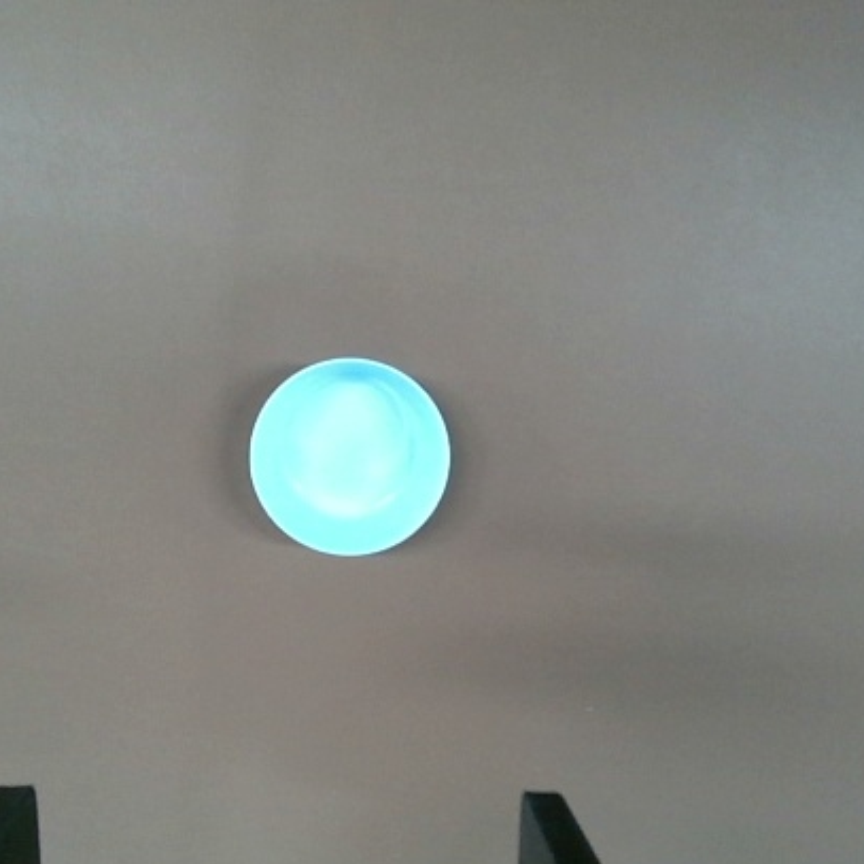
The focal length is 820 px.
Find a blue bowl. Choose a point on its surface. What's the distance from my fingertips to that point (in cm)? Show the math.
Where the fingertips would meet: pixel (286, 811), depth ~ 16.4 cm
Blue bowl: pixel (351, 459), depth ~ 52.5 cm
Forward = object depth - fingertip depth = 52.5 - 16.4 = 36.1 cm
Right of the fingertips ~ 1.7 cm
Down from the fingertips ~ -9.4 cm
Total distance = sqrt(forward**2 + right**2 + down**2) = sqrt(36.1**2 + 1.7**2 + (-9.4)**2) = 37.3 cm
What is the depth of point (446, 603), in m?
0.549
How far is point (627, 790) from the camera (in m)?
0.577
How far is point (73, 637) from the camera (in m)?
0.558
